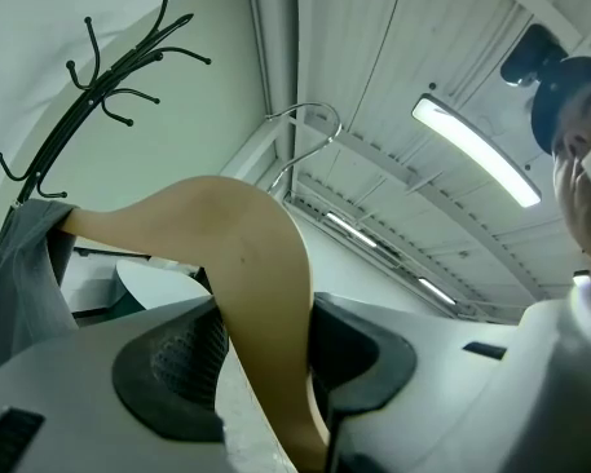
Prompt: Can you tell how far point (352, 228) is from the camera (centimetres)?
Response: ~413.0 centimetres

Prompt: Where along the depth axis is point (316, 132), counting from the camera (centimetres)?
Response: ~218.1 centimetres

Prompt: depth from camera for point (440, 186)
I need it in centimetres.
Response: ~206.6 centimetres

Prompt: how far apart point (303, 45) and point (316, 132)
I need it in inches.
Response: ~43.6 inches

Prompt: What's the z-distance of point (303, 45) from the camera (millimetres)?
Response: ~1107 millimetres

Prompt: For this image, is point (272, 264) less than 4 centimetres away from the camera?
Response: no

